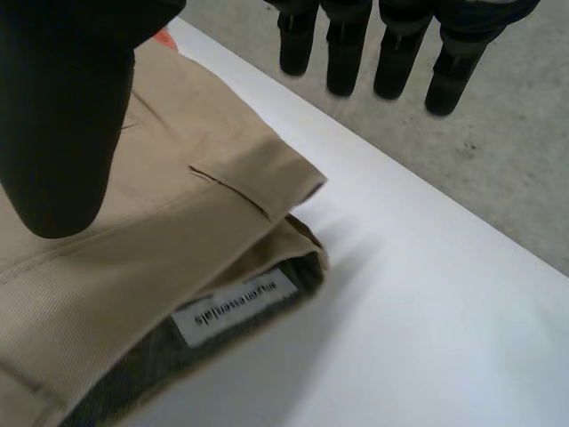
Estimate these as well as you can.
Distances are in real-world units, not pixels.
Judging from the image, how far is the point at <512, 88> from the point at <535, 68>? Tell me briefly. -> ~3 centimetres
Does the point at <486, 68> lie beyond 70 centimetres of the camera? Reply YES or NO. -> NO
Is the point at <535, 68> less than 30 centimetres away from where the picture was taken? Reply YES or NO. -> NO
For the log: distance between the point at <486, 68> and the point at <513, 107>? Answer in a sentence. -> It's about 6 centimetres.
